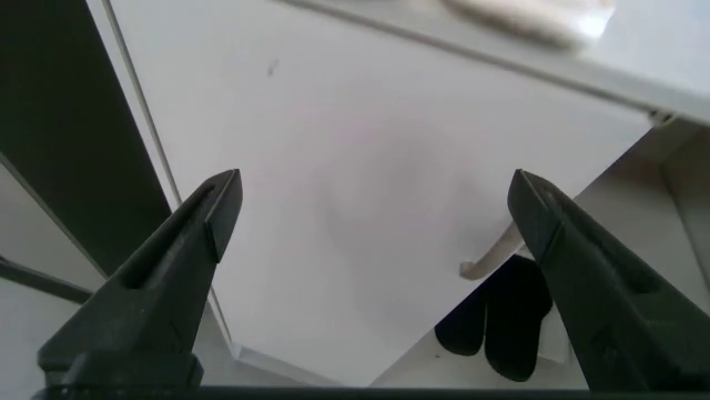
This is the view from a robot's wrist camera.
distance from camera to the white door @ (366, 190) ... 10.9 in
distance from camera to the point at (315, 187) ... 11.4 in
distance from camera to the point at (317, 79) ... 8.5 in
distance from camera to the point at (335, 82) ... 8.4 in
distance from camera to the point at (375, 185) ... 10.6 in
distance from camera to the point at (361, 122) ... 9.1 in
